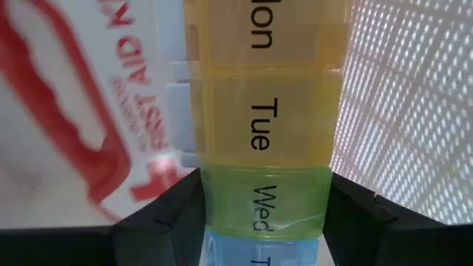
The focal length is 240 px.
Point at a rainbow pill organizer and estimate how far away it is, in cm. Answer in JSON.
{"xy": [267, 44], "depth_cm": 6.9}
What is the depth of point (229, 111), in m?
0.077
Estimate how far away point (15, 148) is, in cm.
19.4
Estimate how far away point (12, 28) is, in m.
0.111
